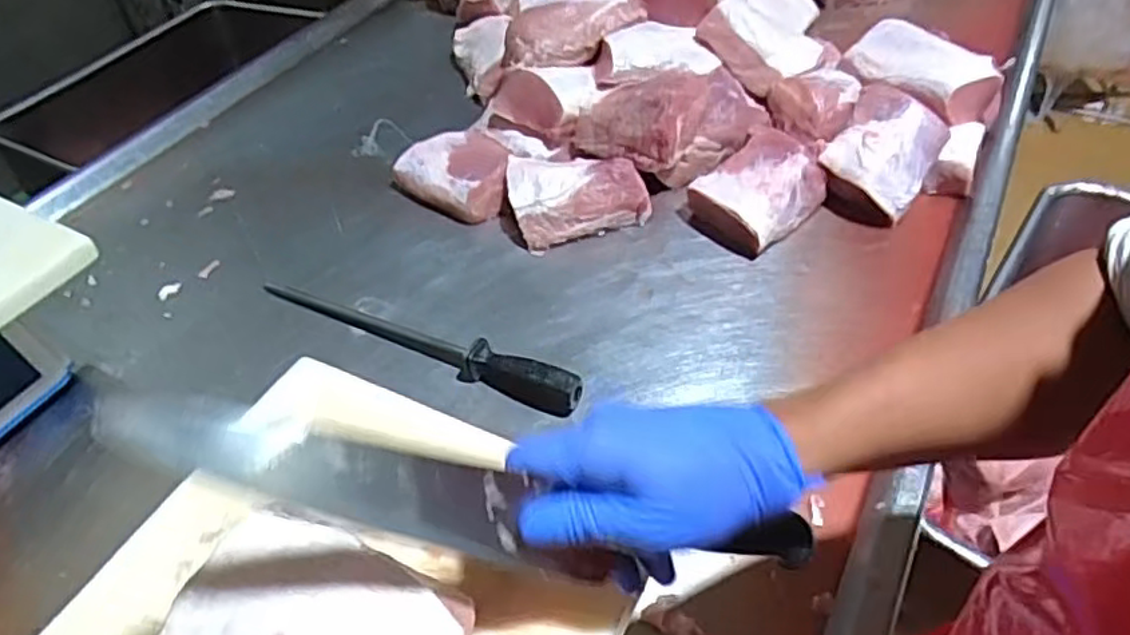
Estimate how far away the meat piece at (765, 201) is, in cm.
91.9
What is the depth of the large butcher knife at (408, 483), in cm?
37.8
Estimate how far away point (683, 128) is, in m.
0.92
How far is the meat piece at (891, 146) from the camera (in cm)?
91.9
